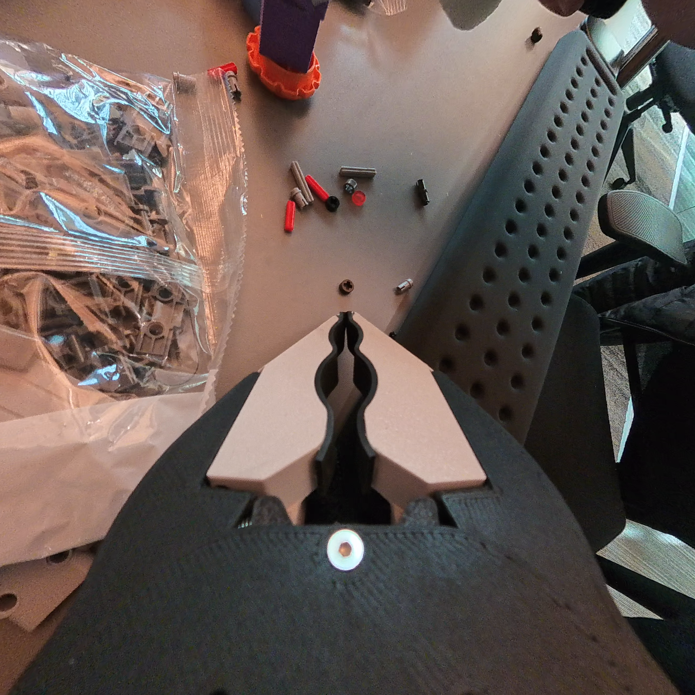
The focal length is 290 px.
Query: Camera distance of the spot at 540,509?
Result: approximately 2.3 inches
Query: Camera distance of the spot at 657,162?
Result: approximately 80.0 inches
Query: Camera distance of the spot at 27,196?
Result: approximately 3.7 inches
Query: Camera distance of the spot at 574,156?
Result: approximately 9.2 inches
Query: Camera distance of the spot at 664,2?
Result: approximately 5.0 inches
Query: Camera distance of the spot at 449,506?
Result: approximately 2.3 inches
